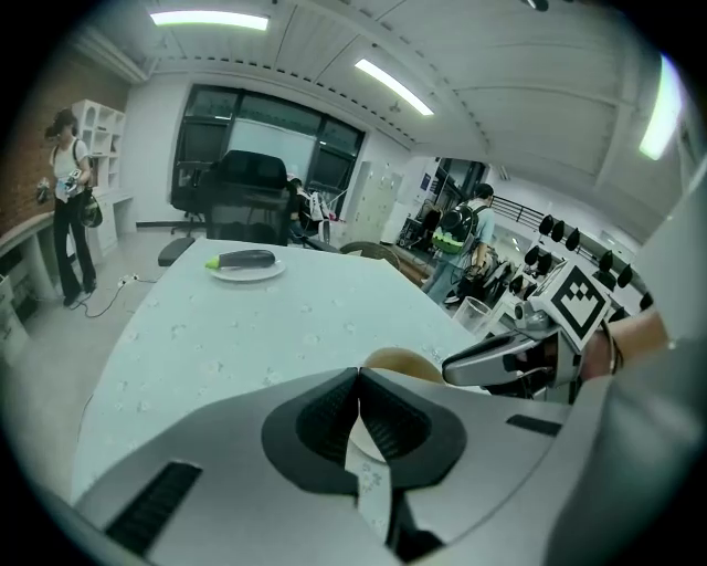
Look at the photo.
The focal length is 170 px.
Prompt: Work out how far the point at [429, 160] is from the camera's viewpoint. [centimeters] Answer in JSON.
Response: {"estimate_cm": 368.2}

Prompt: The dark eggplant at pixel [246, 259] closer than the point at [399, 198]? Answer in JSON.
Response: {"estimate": true}

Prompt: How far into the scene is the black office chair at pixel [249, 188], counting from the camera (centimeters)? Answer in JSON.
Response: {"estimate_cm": 68.0}

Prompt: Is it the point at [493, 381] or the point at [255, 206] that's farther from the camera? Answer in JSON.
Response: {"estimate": "point at [255, 206]"}

